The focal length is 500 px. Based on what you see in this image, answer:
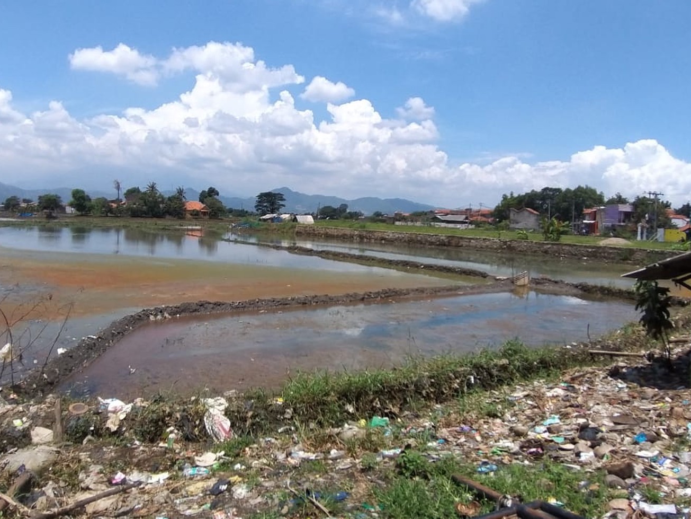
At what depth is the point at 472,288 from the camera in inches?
905

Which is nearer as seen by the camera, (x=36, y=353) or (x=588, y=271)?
(x=36, y=353)

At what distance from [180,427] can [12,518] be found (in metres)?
2.33

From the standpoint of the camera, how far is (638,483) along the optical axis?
4.55 metres

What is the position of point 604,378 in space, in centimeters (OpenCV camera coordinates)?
(417, 192, 823)

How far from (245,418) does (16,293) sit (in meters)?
15.0

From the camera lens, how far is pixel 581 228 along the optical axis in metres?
69.7

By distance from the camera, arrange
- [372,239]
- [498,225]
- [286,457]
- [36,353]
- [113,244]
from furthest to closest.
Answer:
[498,225] > [372,239] > [113,244] > [36,353] > [286,457]

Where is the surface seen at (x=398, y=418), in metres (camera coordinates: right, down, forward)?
(0.74, 2.23, 7.07)

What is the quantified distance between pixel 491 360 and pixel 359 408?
2811mm

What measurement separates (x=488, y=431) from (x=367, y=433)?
1.46 meters

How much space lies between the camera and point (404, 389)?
24.8ft

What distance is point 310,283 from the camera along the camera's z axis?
2320 centimetres

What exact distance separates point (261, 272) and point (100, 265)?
28.4 ft

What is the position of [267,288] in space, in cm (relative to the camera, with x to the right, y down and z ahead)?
(-337, 125, 2125)

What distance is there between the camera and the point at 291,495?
4378 millimetres

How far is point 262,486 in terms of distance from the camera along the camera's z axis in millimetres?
4619

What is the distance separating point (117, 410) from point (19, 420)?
1.21m

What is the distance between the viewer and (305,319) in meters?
15.5

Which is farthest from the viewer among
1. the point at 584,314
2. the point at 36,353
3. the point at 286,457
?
the point at 584,314

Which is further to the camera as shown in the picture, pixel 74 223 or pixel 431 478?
pixel 74 223

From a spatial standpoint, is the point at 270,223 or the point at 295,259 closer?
the point at 295,259

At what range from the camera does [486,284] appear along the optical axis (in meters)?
24.2
